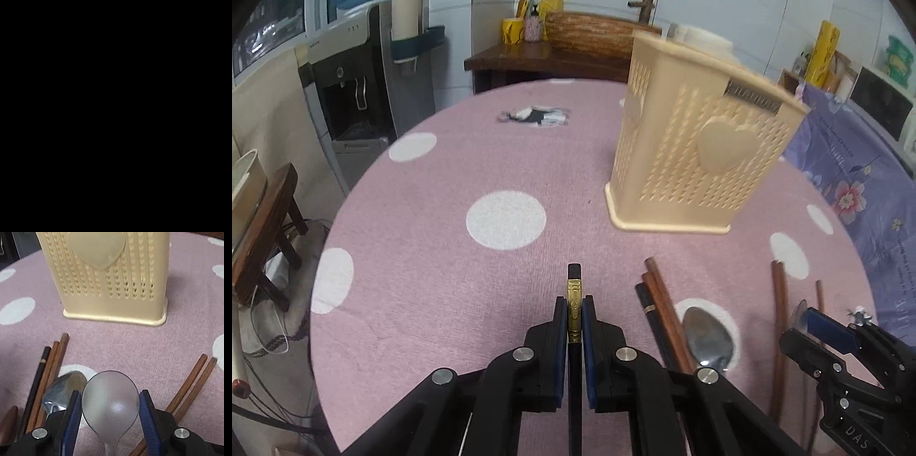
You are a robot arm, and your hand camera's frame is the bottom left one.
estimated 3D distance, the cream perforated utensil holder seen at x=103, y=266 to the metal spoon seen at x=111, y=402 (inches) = 5.3
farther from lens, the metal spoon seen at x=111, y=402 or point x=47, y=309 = point x=47, y=309
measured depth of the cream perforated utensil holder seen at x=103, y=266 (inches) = 7.4
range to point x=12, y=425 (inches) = 5.9
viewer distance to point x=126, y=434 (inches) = 5.8
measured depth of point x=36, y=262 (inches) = 16.9
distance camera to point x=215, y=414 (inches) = 5.8
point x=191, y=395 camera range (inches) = 6.2
